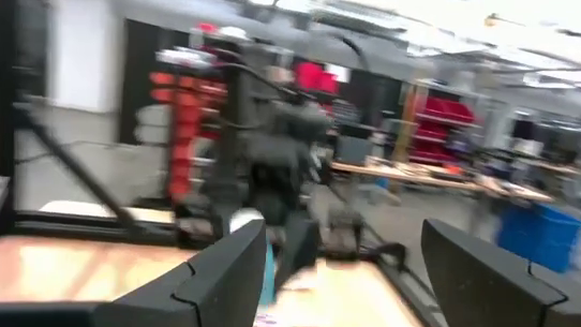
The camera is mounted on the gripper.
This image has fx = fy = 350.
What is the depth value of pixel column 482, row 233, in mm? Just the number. 3606
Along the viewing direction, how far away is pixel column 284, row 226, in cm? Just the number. 32.7
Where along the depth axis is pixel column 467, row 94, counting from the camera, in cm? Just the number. 522.2
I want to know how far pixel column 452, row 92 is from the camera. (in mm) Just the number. 5233
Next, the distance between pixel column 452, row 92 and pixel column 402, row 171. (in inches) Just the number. 132.1
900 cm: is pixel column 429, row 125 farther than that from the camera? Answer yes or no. no
